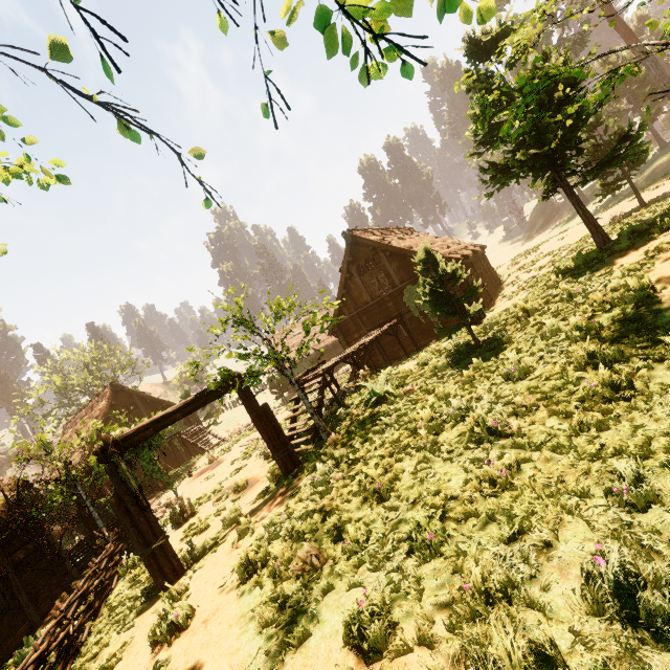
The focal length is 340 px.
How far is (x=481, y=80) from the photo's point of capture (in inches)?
437

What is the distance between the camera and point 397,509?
17.5 ft

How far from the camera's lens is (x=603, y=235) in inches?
441

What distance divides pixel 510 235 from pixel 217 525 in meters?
87.5

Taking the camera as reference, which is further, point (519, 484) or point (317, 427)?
point (317, 427)

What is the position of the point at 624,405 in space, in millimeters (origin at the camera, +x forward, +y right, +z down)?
(4934, 4263, 1041)

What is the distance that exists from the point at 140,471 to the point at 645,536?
27875mm

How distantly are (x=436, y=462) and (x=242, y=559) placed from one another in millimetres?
3955

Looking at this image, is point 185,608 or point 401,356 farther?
point 401,356

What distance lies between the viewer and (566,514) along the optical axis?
3.72 metres

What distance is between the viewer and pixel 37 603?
10445 mm

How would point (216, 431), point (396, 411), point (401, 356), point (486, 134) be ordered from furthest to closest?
point (216, 431) → point (401, 356) → point (486, 134) → point (396, 411)

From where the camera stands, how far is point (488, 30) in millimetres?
10914

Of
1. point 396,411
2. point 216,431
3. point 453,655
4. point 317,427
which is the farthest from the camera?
point 216,431

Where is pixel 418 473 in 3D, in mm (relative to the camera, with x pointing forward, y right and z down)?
(5918, 1470, 2450)

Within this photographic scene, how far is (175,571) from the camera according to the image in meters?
8.01

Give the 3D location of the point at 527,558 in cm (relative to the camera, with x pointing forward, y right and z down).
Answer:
(341, 195, 227)

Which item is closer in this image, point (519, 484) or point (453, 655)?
point (453, 655)

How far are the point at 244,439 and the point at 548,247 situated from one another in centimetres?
2538

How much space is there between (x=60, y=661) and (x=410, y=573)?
8478 millimetres

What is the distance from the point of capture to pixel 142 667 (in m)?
5.35

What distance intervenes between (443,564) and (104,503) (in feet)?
54.9

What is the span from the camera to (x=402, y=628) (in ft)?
11.6
